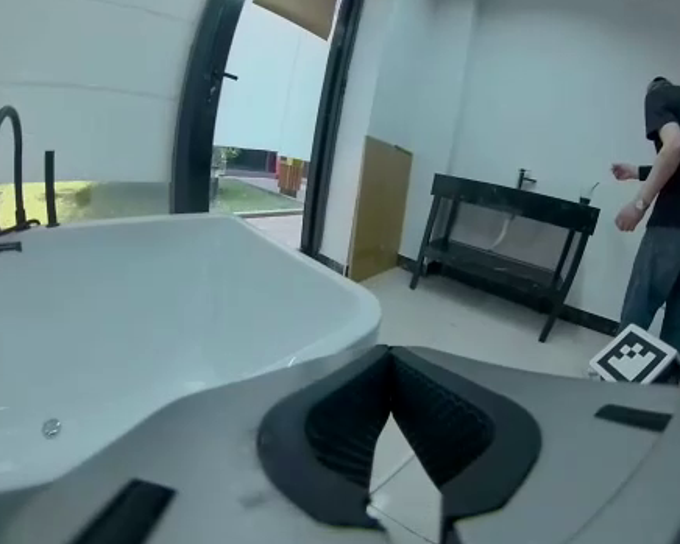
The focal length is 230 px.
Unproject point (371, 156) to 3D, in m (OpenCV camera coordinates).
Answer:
(0.197, -0.761, 1.417)

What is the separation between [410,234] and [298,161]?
3.629 feet

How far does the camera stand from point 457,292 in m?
1.750

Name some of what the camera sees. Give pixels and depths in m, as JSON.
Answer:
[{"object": "tub", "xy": [177, 292], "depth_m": 0.712}]

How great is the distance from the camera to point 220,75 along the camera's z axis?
2.988ft

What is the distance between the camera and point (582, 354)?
996 millimetres

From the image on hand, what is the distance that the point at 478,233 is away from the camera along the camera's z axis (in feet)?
5.564

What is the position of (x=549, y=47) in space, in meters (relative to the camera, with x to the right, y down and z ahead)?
(1.551, -1.659, 0.819)

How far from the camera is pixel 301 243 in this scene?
182.5cm

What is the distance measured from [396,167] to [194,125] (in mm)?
1369

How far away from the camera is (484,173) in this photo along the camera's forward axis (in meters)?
1.534

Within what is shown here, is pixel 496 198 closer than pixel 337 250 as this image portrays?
Yes

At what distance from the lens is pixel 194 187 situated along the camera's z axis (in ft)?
3.652

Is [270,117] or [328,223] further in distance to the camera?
[328,223]

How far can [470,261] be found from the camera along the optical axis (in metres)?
1.386

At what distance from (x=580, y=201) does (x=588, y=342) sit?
3.238 ft

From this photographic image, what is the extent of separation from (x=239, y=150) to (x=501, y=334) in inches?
74.98
